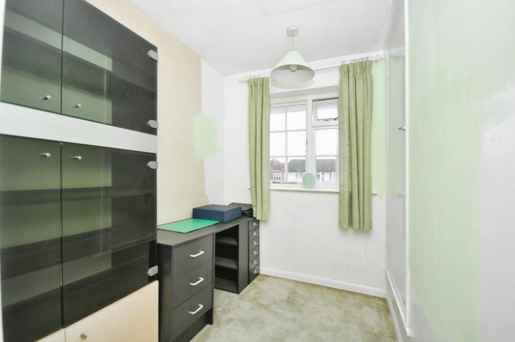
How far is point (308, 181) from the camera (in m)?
2.360
